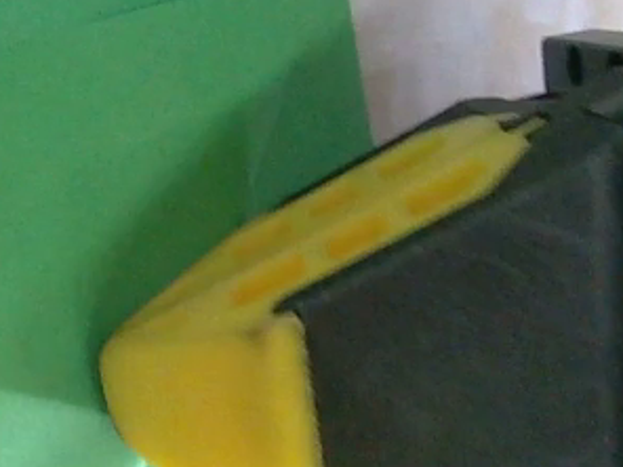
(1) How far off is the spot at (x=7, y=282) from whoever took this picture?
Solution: Roughly 10 centimeters.
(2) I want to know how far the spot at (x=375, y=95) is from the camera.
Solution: Depth: 16 centimeters.
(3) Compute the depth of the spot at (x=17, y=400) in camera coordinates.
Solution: That's 11 centimeters.
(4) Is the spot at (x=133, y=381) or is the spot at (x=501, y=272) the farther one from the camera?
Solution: The farther one is the spot at (x=133, y=381).
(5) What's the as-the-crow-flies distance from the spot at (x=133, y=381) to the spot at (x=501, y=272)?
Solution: Around 5 centimeters, point to point.
